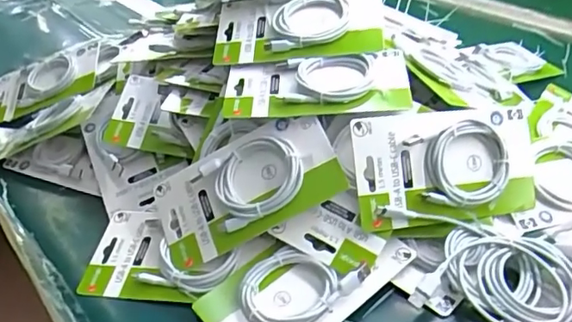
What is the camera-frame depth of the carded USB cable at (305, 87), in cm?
53.6
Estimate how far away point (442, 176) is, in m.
0.485
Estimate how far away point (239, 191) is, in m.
0.493
